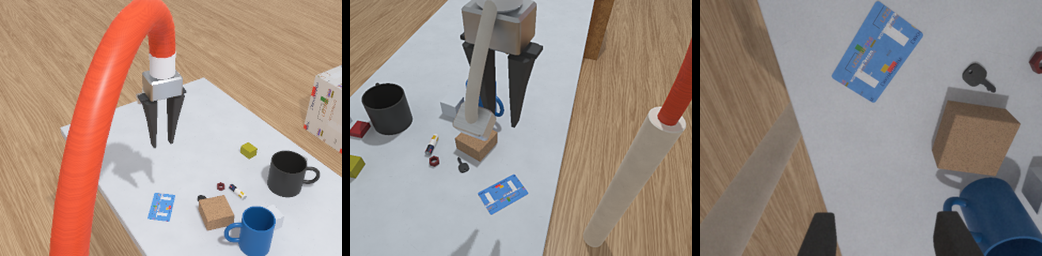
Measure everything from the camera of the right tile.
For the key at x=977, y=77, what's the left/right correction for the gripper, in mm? right by 104 millimetres
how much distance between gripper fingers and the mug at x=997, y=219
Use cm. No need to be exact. 24 centimetres
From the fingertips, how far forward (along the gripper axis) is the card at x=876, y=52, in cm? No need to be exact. 20 centimetres
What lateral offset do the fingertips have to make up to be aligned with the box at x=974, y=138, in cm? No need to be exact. right by 10 centimetres
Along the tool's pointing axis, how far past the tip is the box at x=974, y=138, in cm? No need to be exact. 16 centimetres
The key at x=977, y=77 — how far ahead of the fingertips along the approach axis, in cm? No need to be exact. 19 centimetres
